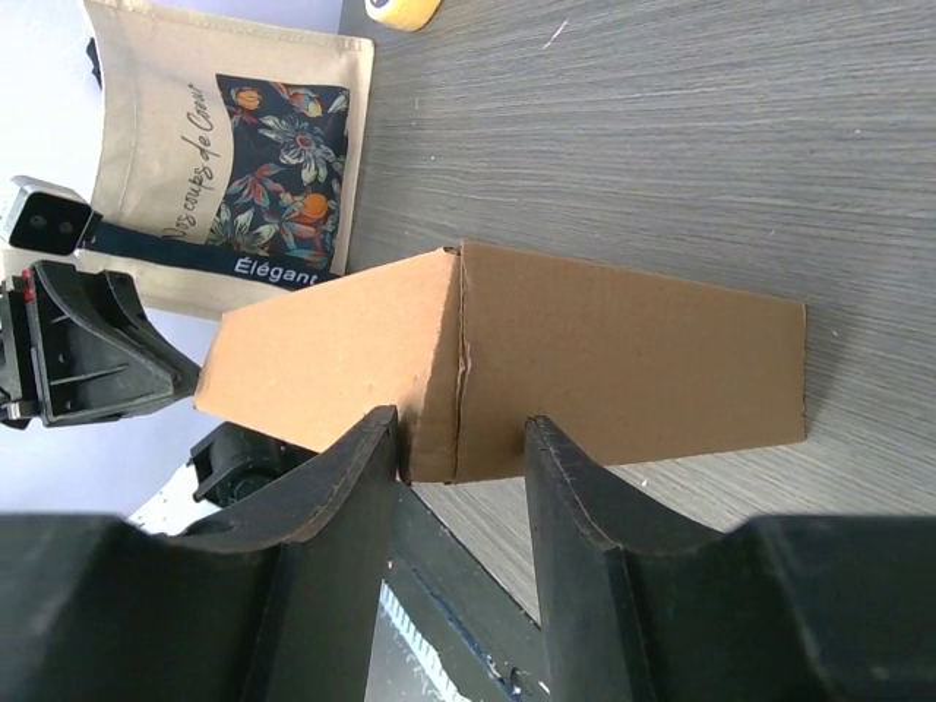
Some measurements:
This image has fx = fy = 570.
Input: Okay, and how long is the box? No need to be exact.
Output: In real life, the box is about 12 inches long.
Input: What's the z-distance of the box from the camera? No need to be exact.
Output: From the viewpoint of this photo, the box is 6 inches away.
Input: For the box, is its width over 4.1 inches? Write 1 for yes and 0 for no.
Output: 0
